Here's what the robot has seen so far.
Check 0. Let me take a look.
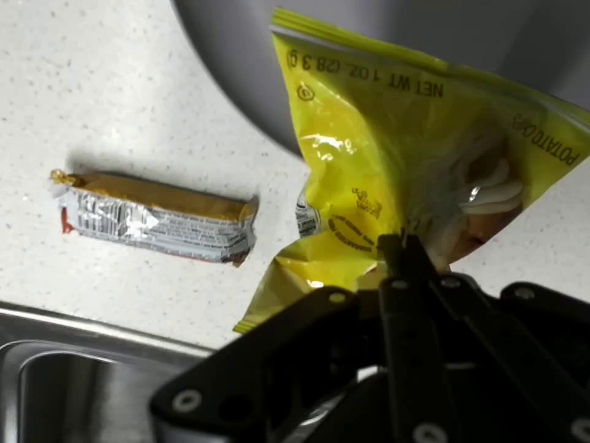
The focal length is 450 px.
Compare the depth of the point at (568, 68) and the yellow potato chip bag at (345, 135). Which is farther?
the point at (568, 68)
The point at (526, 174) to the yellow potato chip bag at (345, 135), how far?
6.6 cm
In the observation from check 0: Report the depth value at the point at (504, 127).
14.8 cm
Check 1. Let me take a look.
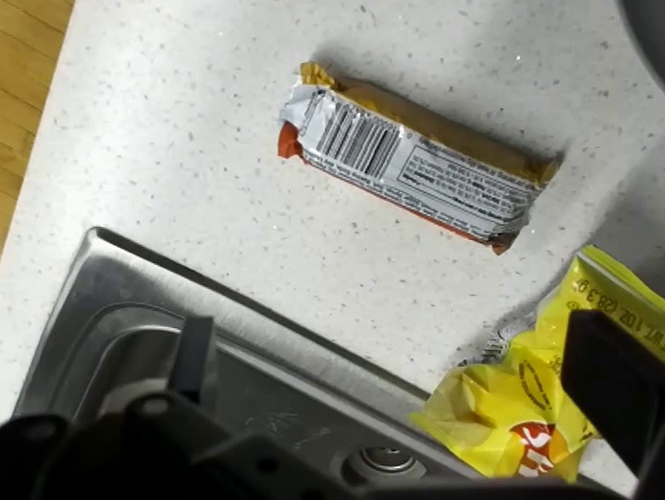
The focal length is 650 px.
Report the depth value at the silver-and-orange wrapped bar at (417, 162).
28.5 cm
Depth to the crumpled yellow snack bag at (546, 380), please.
32.9 cm
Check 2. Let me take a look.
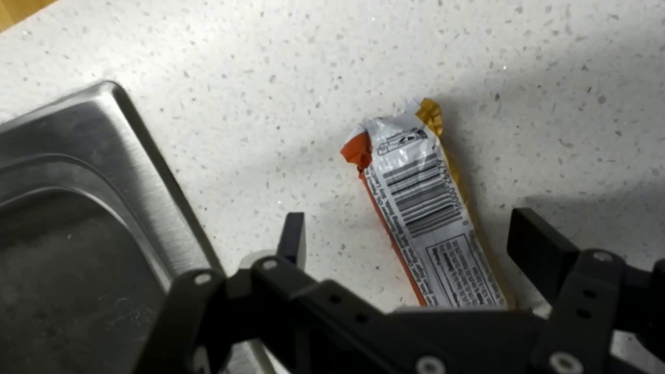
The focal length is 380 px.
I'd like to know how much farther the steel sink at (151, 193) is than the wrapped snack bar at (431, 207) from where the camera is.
5.2 cm
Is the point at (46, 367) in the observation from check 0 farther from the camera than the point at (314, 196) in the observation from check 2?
yes
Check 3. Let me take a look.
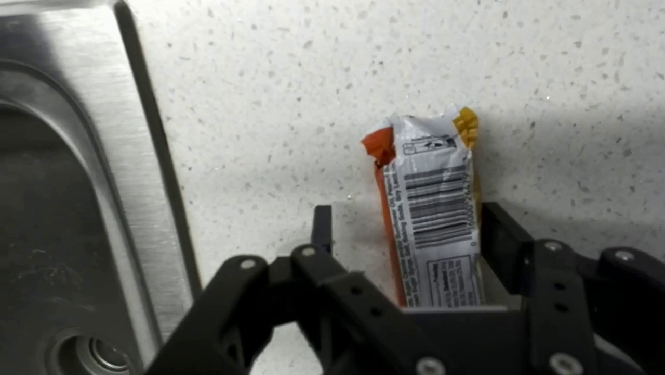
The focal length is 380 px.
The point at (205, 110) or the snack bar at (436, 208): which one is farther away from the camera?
the point at (205, 110)
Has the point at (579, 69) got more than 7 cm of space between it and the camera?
yes
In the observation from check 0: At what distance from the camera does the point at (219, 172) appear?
28.8 cm
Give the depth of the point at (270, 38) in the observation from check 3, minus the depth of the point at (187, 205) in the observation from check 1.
-17.5 cm
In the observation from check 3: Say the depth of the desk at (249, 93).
17.2 cm
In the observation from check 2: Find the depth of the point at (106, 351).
45.7 cm
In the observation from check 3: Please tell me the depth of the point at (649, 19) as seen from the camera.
14.7 cm
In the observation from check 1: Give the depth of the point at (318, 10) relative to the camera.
28.1 cm
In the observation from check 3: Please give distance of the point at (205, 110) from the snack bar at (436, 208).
11.3 cm
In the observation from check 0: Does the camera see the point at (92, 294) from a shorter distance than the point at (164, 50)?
no
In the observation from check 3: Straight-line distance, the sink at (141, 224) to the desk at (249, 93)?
9.1 cm
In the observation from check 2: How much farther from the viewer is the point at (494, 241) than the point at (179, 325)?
10.0 cm
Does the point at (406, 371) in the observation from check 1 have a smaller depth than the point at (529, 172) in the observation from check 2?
no
